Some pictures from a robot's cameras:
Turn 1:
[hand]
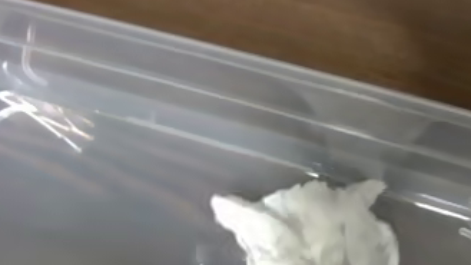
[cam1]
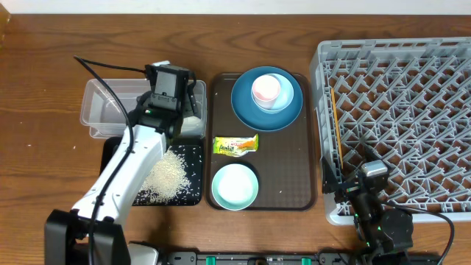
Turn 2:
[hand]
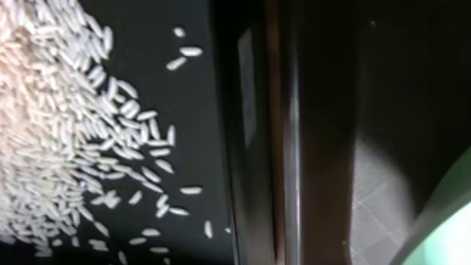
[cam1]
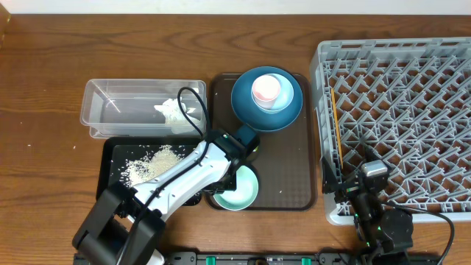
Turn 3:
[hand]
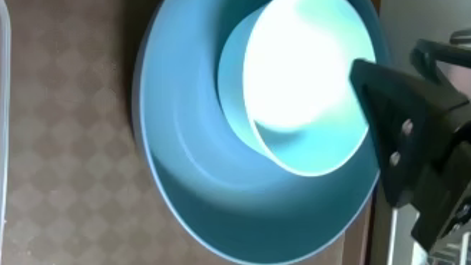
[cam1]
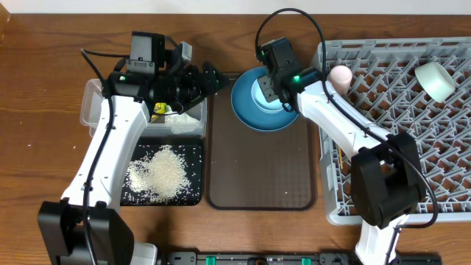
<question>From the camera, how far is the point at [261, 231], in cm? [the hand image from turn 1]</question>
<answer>20.4 centimeters.</answer>
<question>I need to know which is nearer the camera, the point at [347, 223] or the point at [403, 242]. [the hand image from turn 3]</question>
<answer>The point at [347, 223].</answer>
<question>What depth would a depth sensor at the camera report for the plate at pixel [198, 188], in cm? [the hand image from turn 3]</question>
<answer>30.8 centimeters.</answer>
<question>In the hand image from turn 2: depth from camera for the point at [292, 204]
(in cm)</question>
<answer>13.0 centimeters.</answer>
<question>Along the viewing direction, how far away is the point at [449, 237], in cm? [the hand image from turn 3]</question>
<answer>20.0 centimeters.</answer>
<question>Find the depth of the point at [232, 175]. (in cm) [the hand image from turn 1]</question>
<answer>24.4 centimeters.</answer>
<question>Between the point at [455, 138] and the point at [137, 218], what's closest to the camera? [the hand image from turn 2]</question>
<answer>The point at [455, 138].</answer>
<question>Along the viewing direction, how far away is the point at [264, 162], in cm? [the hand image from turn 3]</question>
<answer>34.0 centimeters.</answer>
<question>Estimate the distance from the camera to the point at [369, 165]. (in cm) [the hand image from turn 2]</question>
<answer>11.7 centimeters.</answer>
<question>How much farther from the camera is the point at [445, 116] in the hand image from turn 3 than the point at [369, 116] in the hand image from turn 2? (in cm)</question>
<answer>6.7 centimeters.</answer>
